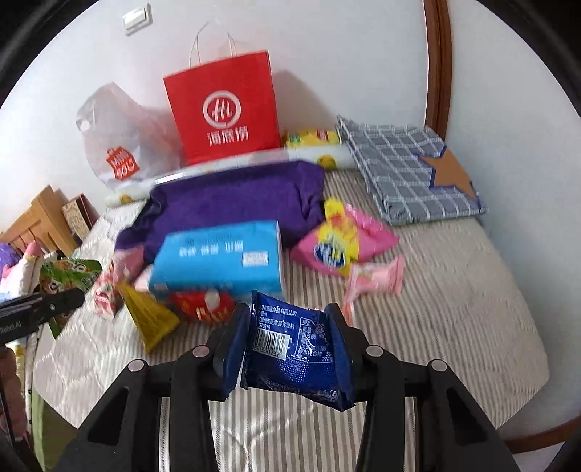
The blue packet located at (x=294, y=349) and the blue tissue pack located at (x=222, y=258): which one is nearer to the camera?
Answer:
Pretty sure it's the blue packet.
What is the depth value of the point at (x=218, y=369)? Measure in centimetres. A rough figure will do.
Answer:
The camera is 7 centimetres from the point at (x=218, y=369).
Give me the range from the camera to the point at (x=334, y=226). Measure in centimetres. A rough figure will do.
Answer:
That's 25 centimetres.
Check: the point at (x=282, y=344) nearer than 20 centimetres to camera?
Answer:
yep
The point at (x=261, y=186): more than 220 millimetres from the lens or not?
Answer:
yep
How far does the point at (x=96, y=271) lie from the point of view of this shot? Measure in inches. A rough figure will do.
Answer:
That's 6 inches.
